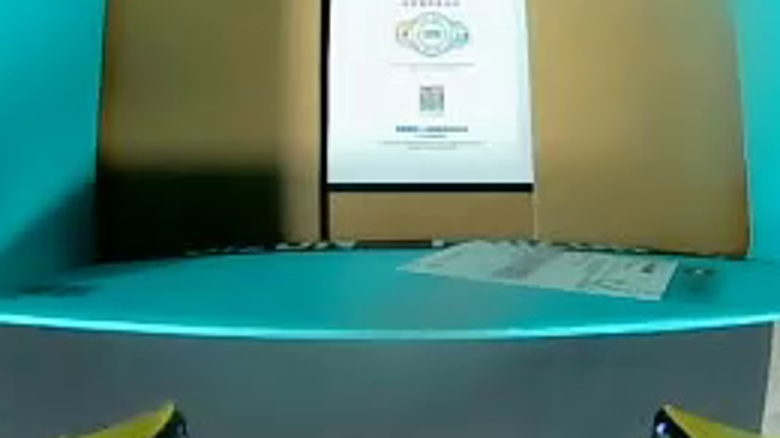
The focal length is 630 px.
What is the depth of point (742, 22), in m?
0.335
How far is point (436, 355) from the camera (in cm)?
35.0
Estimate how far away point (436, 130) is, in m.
0.345
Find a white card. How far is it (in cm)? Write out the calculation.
Position in the image: (430, 94)
Edges: (328, 49), (526, 49)
Apparent size = 526 − 328 = 198 px
True size ≈ 11.1 cm
Distance = focal length × true size ÷ apparent size = 630 × 11.1 ÷ 198 = 35.3 cm
